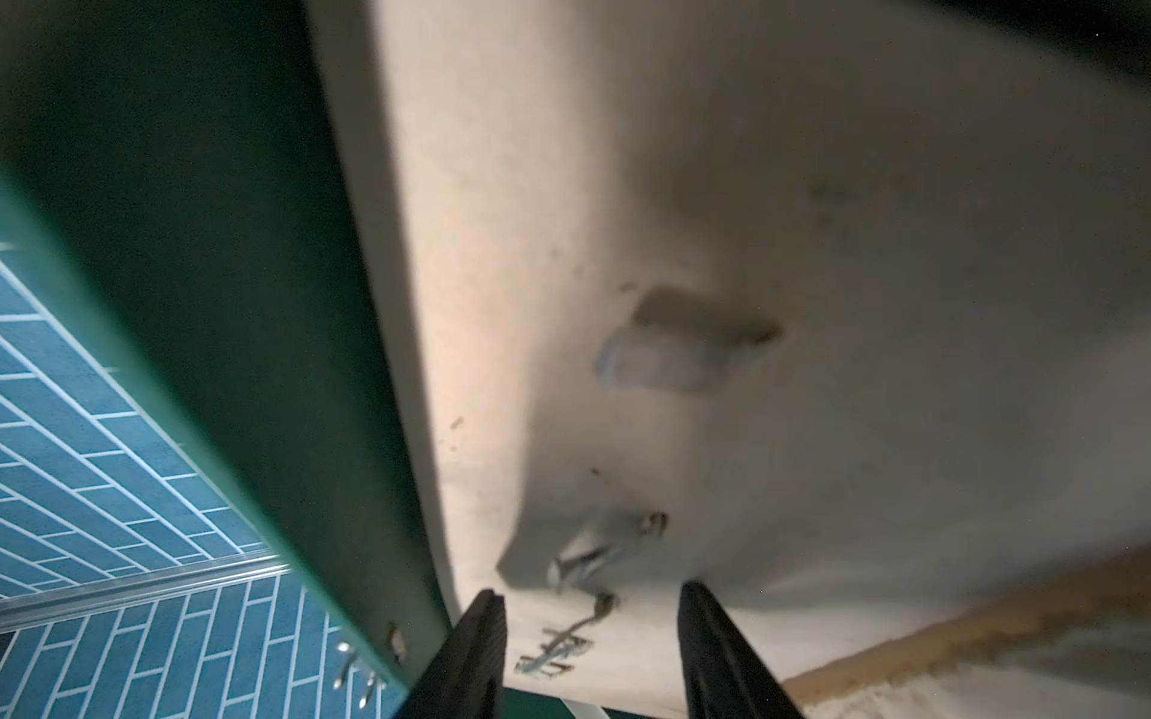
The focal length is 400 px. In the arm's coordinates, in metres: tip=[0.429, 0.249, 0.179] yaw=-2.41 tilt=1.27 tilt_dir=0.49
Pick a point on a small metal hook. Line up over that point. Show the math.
Small metal hook: pixel (591, 552)
Going straight down, the gripper lands at: (583, 603)
Error right in the picture ≈ 0.005 m
Error up in the picture ≈ 0.016 m
Picture right, in the arm's axes = (cos(yaw), sin(yaw)) = (cos(-2.41), sin(-2.41)) = (-0.744, -0.668)
Picture up, in the arm's axes = (-sin(yaw), cos(yaw)) = (0.668, -0.744)
Move = error right × picture right + error up × picture up = 0.005 × (-0.744, -0.668) + 0.016 × (0.668, -0.744) = (0.007, -0.015) m
New position = tip + move = (0.429, 0.249) + (0.007, -0.015) = (0.436, 0.234) m
Distance to move = √(0.007² + (-0.015)²) = 0.017 m
Lined up to begin with (within 0.02 m)? 0.017 < 0.02, so yes
